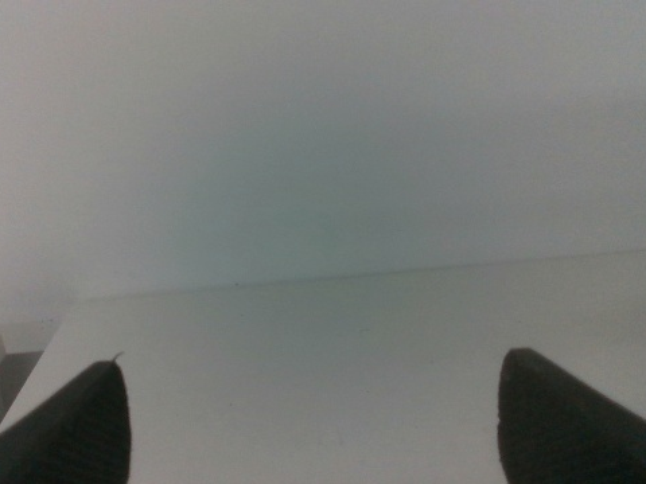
Tell me the distance from the camera to point 84,127.

about 23.0 inches

I'd like the distance from the camera to point 168,46.

about 22.2 inches

Compute the norm of the vector from point 168,46 to point 84,127.

about 4.5 inches

Which is further into the scene, point 490,249 or point 285,351?

point 490,249

How far from the camera would you say point 191,289 is?

about 26.1 inches

the depth at point 619,421?

about 3.5 inches

